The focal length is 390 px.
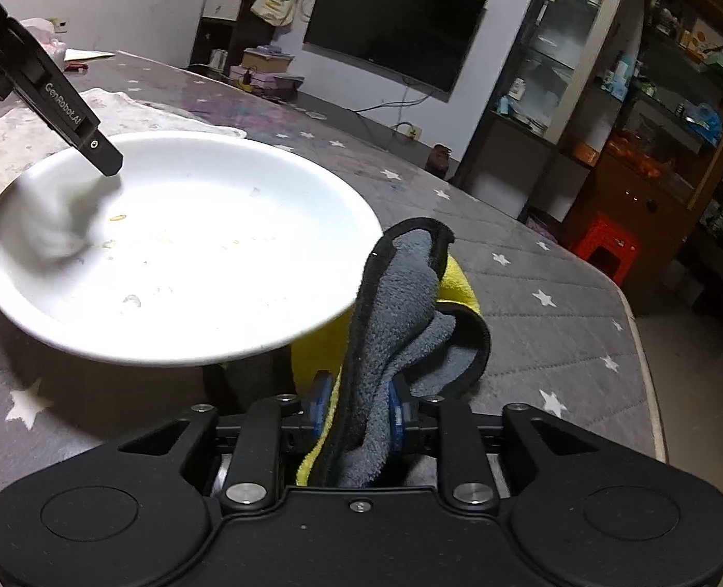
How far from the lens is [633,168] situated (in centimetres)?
168.1

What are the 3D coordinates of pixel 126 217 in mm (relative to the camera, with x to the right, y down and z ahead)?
(-153, -49, 216)

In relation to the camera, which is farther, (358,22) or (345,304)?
(358,22)

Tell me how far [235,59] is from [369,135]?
1.14 metres

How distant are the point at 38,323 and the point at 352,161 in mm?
389

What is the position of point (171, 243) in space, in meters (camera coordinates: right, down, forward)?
(-0.114, -0.029, 0.211)

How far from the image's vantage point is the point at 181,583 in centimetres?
3.4

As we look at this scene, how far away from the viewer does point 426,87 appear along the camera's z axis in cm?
200.8

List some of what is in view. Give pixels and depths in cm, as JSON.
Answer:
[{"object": "grey cover", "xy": [542, 274], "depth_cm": 37.3}, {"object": "red stool", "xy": [604, 248], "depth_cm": 165.0}, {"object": "bowl", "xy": [179, 243], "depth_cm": 21.4}]

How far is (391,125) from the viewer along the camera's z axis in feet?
7.23

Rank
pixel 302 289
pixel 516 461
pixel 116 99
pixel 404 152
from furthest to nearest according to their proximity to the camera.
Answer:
pixel 404 152
pixel 116 99
pixel 302 289
pixel 516 461

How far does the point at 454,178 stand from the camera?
1.82 metres

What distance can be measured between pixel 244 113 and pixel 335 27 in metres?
2.07

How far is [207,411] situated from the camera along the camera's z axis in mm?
87

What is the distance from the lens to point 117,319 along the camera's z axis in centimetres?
15.7

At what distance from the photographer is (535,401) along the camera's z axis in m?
0.22

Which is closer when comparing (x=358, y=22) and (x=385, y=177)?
(x=385, y=177)

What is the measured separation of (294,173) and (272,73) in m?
2.29
